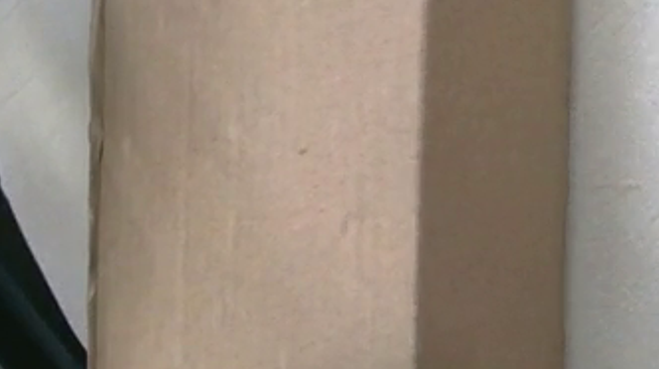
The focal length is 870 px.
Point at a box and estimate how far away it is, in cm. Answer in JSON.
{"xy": [332, 94], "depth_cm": 15.0}
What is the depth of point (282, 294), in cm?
15.6
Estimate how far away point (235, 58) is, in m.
0.17
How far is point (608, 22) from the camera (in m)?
0.17
